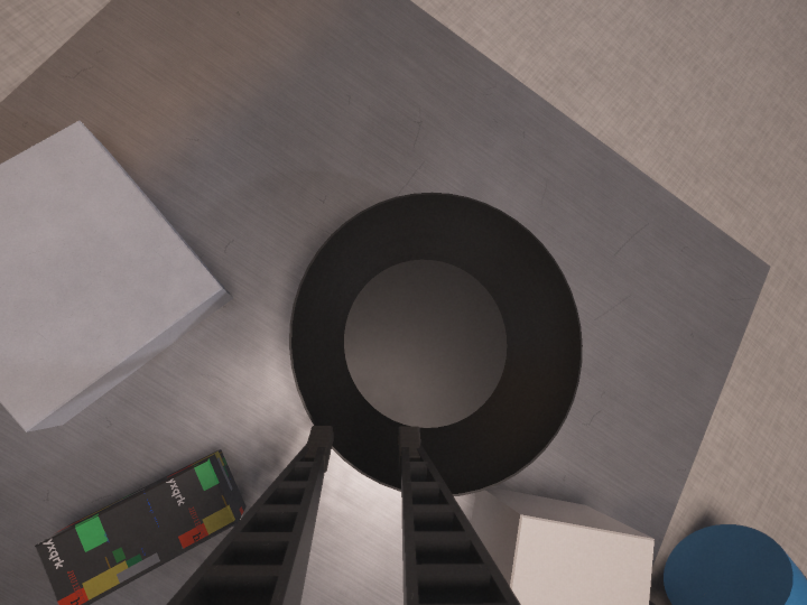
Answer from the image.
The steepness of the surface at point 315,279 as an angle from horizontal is 57 deg.
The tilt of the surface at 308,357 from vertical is 36 deg.
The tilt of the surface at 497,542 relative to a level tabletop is 90 deg.
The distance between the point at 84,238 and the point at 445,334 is 7 in.
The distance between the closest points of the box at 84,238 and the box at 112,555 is 2 in.
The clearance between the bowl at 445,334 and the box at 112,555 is 2 in.
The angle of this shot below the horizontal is 75 deg.
